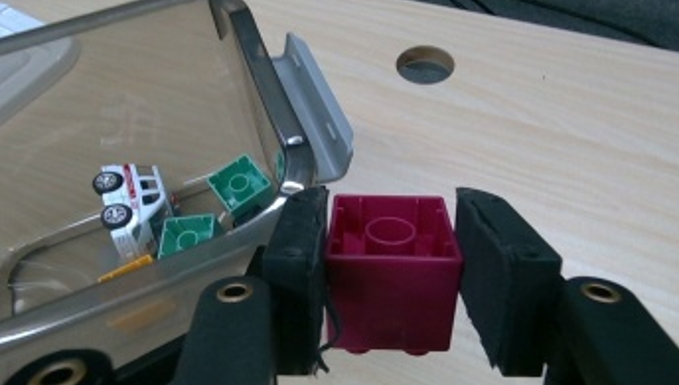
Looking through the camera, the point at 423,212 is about 0.121 metres away.
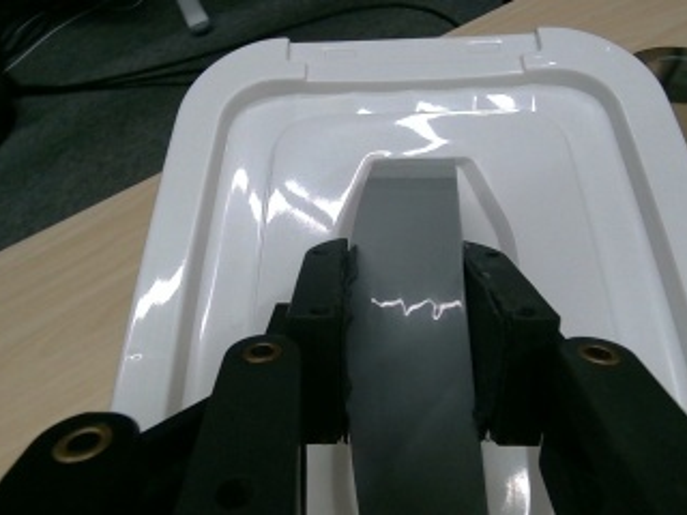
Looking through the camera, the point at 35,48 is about 1.664 metres away.
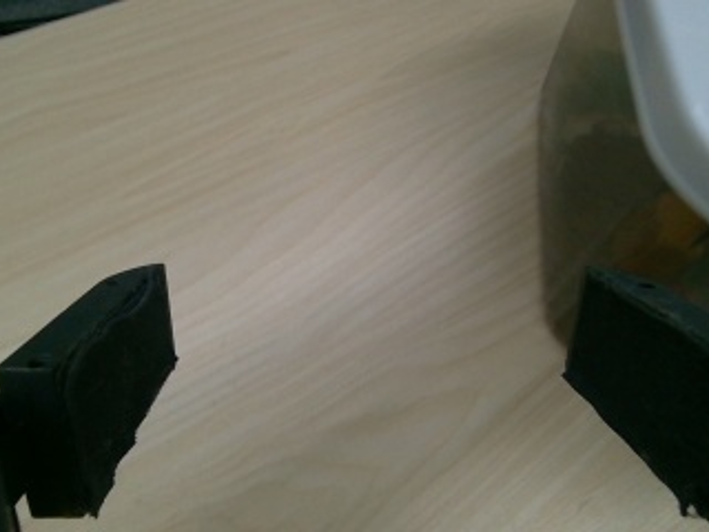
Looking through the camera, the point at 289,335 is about 0.228 metres away.
